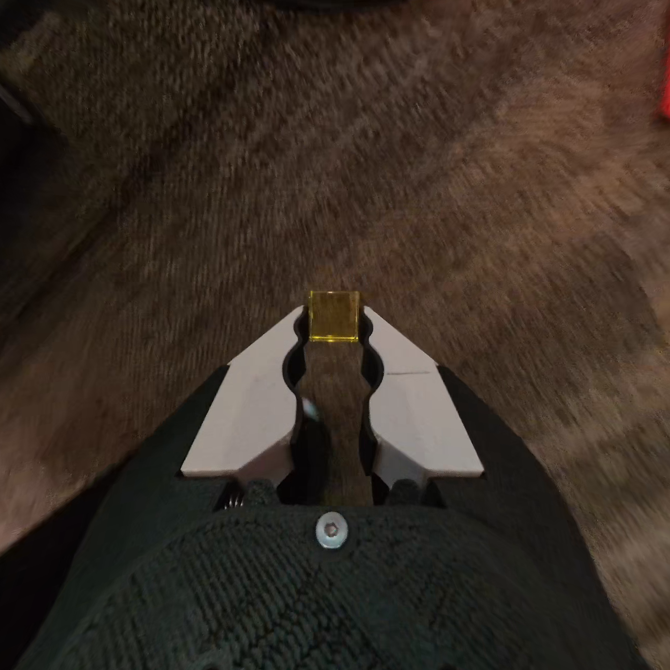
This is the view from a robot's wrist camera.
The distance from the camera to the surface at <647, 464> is 403 mm.
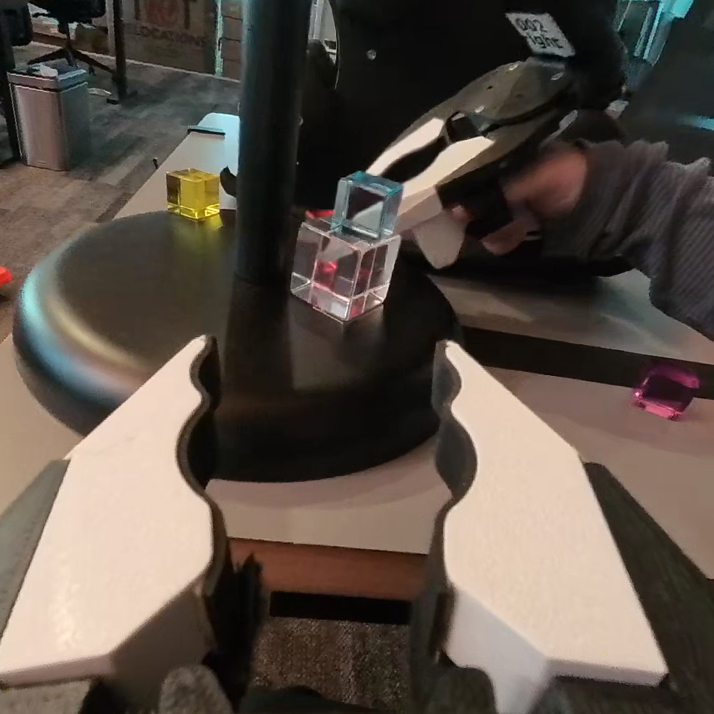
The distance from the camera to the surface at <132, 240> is 306 mm.
